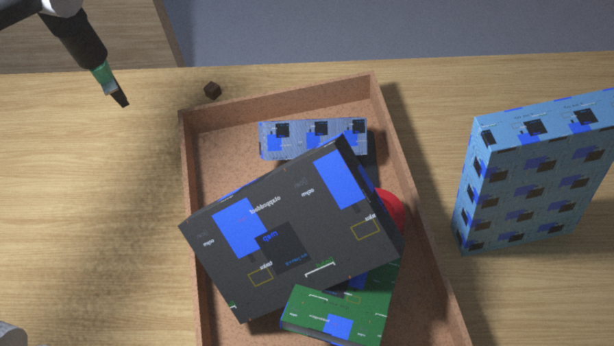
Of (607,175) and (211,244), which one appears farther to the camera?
(607,175)

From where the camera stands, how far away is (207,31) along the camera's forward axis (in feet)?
8.041

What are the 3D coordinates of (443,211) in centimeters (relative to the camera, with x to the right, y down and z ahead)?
(24.7, 6.9, 106.1)

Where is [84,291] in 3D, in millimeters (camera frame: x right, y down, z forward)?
(-394, 210, 1035)

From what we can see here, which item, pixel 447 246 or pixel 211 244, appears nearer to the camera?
pixel 211 244

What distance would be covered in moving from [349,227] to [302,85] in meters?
0.427

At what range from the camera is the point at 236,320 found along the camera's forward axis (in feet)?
3.200

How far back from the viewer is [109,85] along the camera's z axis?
35.31 inches

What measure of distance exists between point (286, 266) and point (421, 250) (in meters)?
0.270

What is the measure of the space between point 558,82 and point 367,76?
402mm

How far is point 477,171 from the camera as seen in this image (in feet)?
2.712

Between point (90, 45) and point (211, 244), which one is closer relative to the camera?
point (90, 45)

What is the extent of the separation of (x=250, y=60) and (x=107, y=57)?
1.838 feet

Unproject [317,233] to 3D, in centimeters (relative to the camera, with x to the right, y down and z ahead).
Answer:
(1.5, 8.8, 84.6)

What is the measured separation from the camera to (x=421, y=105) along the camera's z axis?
3.962ft

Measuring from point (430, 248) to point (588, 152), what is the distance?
0.279 meters

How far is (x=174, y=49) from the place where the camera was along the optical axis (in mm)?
2008

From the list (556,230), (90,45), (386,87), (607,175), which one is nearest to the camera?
(90,45)

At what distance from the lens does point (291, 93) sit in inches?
46.03

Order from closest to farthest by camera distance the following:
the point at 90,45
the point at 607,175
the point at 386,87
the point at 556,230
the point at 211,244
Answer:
the point at 90,45 → the point at 211,244 → the point at 556,230 → the point at 607,175 → the point at 386,87

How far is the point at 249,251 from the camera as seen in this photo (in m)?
0.888

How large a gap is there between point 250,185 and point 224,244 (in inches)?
4.12

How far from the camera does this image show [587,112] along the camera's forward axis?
2.556ft
